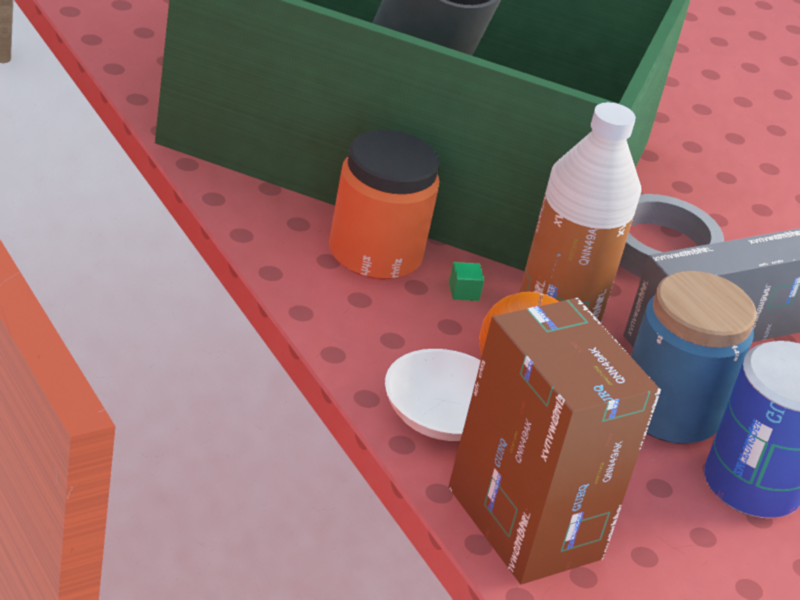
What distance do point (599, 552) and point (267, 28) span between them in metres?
0.502

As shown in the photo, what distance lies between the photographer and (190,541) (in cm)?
210.2

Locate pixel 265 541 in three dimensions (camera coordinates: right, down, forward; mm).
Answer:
(-159, 286, 2122)

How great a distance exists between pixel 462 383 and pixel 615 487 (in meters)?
0.193

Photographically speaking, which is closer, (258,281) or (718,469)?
(718,469)

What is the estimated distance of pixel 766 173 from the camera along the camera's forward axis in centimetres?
165.3

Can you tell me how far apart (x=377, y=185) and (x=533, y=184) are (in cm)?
13.3

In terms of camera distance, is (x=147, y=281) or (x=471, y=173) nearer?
(x=471, y=173)

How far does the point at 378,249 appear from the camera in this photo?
1400 millimetres

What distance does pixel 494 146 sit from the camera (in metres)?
1.412

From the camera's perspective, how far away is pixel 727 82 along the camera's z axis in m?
1.777

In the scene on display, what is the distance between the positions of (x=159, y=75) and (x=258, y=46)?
7.97 inches

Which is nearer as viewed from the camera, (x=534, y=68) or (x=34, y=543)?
(x=34, y=543)

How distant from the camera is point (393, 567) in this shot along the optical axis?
212.4cm

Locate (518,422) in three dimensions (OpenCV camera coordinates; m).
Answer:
(0.076, 0.079, 1.150)

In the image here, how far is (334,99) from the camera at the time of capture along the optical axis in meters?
1.438

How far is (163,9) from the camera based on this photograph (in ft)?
5.588
